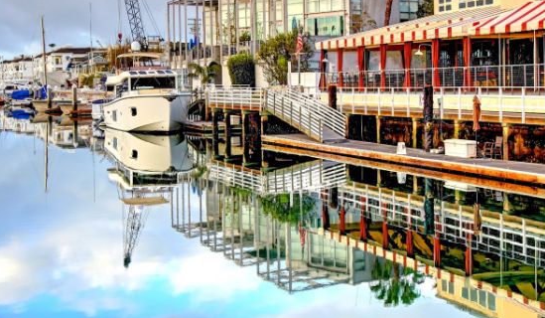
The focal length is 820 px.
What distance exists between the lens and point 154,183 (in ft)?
111

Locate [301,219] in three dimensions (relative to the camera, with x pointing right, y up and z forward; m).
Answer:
(0.79, -1.69, 23.34)

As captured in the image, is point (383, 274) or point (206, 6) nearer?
point (383, 274)

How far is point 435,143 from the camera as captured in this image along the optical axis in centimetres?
3237

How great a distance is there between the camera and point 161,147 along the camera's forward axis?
4745 cm

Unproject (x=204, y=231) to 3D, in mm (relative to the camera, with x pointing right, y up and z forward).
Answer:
(-1929, -2010, 22912)

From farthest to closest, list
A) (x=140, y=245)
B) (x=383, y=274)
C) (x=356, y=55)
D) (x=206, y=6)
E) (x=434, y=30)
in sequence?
(x=206, y=6) > (x=356, y=55) > (x=434, y=30) > (x=140, y=245) > (x=383, y=274)

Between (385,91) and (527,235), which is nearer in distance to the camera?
(527,235)

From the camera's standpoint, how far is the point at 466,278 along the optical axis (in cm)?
1624

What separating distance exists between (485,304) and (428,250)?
3996 mm

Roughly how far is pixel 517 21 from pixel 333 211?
1233 cm

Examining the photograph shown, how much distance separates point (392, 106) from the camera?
114 ft

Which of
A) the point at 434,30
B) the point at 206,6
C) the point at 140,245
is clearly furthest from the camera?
the point at 206,6

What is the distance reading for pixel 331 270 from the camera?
17597 mm

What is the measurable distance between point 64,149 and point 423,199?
103 feet

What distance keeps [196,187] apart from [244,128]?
585 inches

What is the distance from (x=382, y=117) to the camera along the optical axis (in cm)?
3737

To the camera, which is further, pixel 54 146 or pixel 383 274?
pixel 54 146

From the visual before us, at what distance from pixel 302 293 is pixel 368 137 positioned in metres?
24.0

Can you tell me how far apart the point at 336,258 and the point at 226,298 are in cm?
362

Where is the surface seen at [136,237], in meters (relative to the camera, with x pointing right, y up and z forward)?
(-3.77, -2.15, 22.51)

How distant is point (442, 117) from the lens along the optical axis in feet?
104

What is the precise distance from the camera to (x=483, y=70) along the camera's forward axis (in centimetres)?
3618
